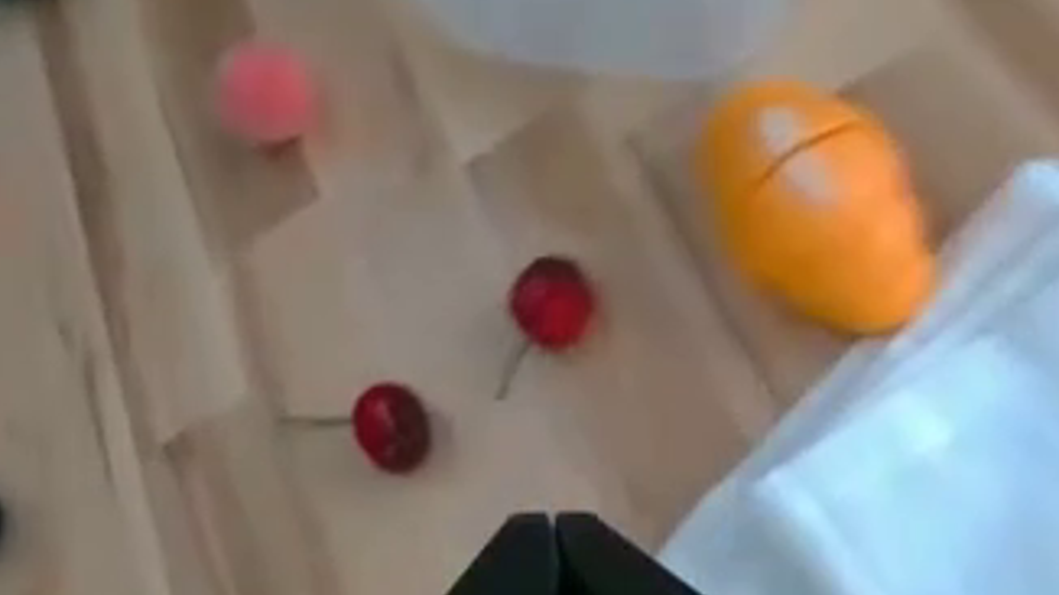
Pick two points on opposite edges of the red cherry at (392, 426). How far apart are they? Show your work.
Actual size ≈ 2.3 cm
Opposite edges: (361, 395), (423, 457)
Size in the image = sqrt((423 - 361)^2 + (457 - 395)^2) = 88 px
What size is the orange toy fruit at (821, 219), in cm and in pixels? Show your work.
Actual size ≈ 6.4 cm
Opposite edges: (769, 82), (865, 334)
Size in the image = sqrt((865 - 769)^2 + (334 - 82)^2) = 270 px
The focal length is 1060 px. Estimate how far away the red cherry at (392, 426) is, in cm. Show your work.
Distance = focal length * actual size / size in the image = 1060 * 2.3 / 88 = 27.7 cm
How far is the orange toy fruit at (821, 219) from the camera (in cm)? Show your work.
Distance = focal length * actual size / size in the image = 1060 * 6.4 / 270 = 25.1 cm
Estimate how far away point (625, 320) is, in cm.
28.0
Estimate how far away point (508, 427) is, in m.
0.284
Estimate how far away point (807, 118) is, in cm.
24.2
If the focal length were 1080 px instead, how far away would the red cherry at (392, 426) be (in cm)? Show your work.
Distance = focal length * actual size / size in the image = 1080 * 2.3 / 88 = 28.2 cm
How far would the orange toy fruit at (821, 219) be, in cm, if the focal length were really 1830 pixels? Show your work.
Distance = focal length * actual size / size in the image = 1830 * 6.4 / 270 = 43.4 cm
